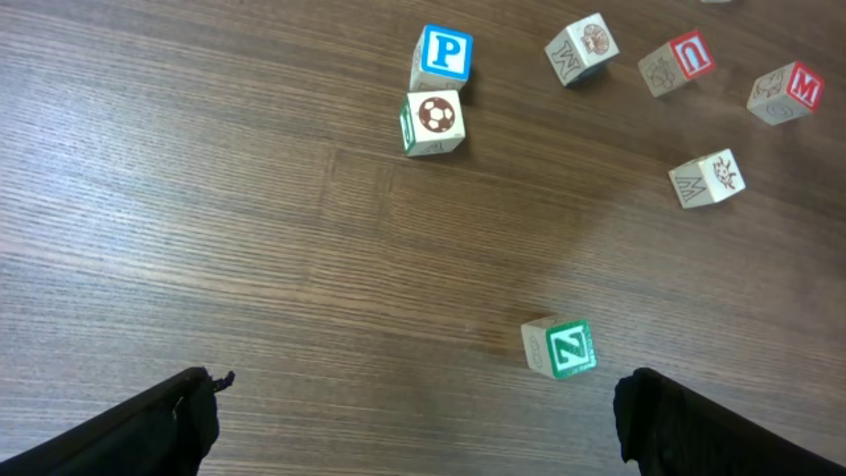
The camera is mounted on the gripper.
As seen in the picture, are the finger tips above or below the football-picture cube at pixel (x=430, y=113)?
Below
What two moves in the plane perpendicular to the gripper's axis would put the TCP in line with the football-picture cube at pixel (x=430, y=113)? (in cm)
Right 0.4 cm and up 2.9 cm
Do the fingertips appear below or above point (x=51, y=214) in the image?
Below
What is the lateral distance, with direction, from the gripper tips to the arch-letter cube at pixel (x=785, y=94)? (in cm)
Right 27.2 cm
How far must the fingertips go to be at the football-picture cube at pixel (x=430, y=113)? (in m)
About 0.184 m
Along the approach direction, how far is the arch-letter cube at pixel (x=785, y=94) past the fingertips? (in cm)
About 26.4 cm
